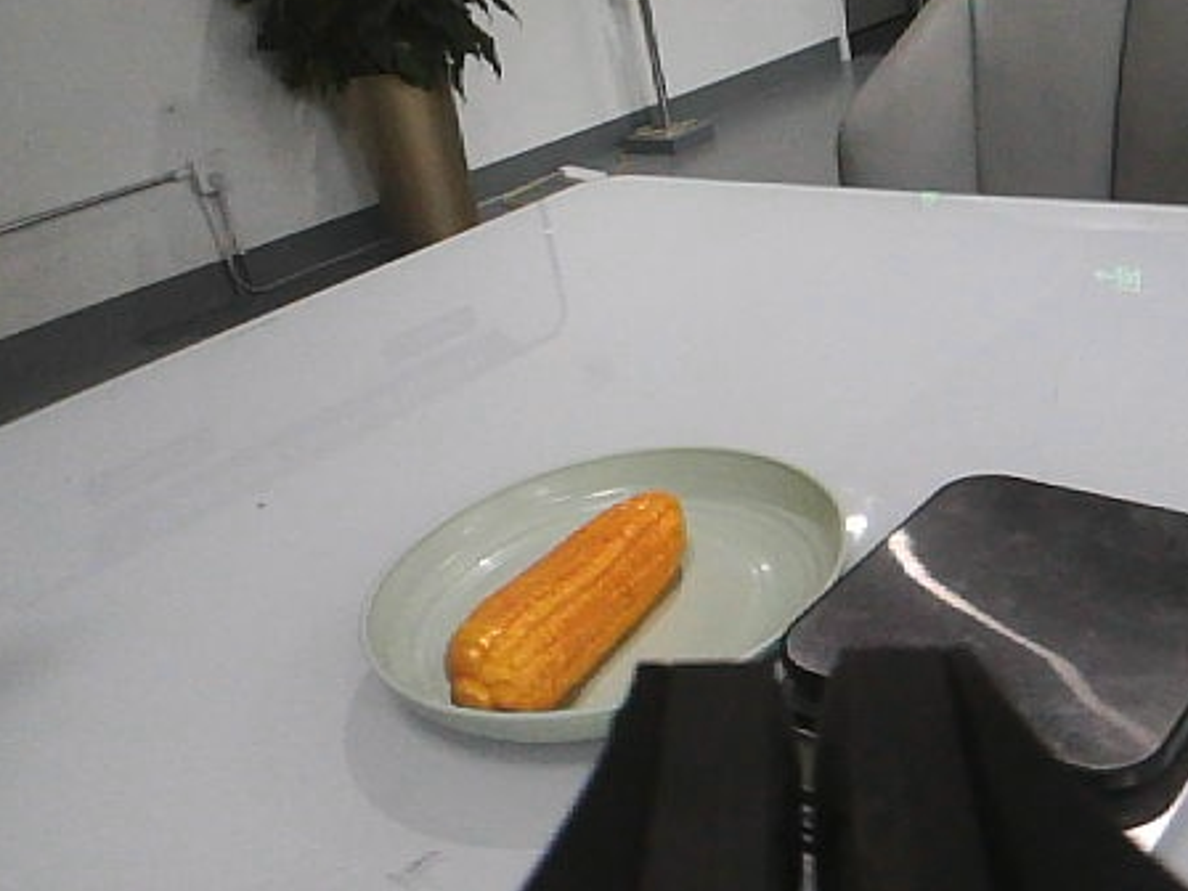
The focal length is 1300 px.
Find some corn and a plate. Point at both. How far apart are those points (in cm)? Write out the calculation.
Corn: pixel (536, 637), depth ≈ 46.6 cm
Plate: pixel (762, 558), depth ≈ 55.4 cm
Offset in the image plane ≈ 8.1 cm
Depth offset = 55.4 - 46.6 = 8.8 cm
Straight-line distance = √(offset in the image plane² + depth offset²) = √(8.1² + 8.8²) = 12.0 cm
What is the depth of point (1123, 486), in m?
0.583
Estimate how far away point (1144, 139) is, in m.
1.209
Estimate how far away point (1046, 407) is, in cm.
66.6
